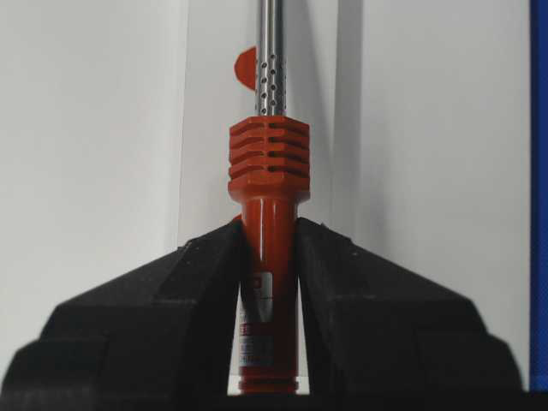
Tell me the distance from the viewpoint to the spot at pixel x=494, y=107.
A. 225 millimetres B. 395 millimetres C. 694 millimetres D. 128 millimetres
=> A
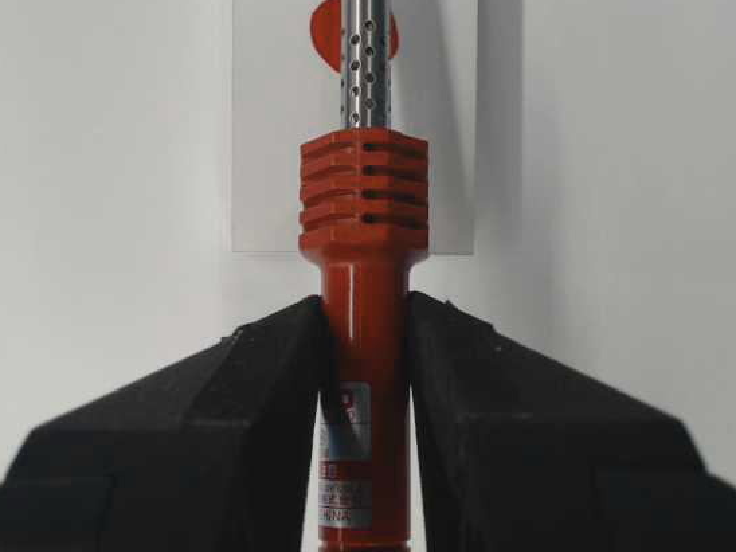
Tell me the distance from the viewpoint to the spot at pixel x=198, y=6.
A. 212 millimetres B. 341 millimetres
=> A
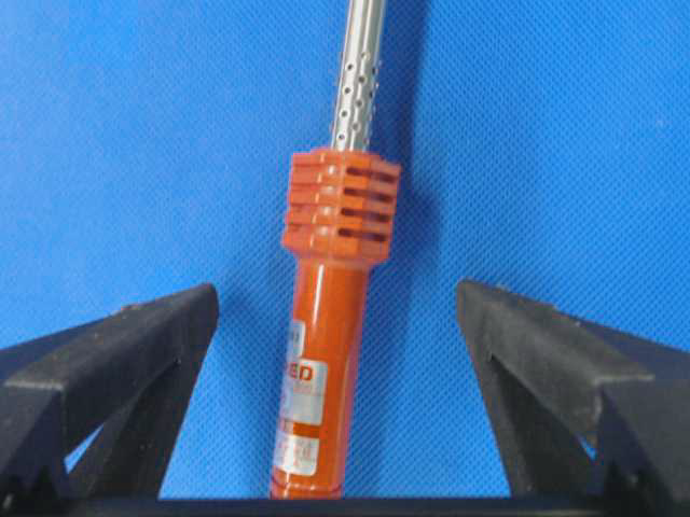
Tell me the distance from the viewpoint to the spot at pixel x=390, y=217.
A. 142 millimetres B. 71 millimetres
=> A
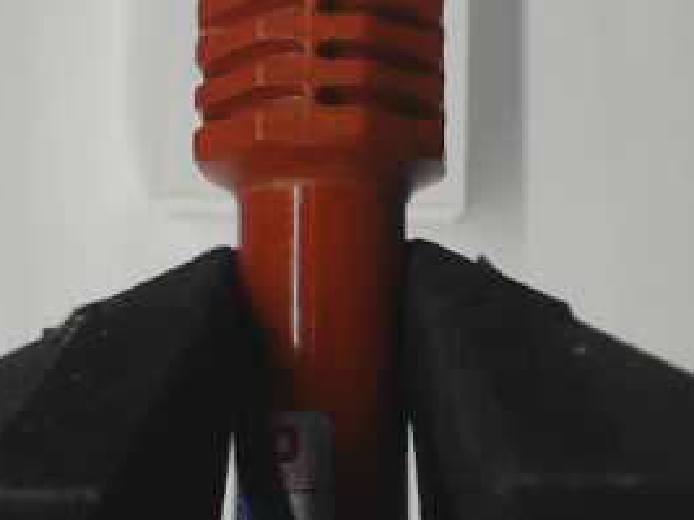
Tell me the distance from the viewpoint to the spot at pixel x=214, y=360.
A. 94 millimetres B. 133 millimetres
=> B
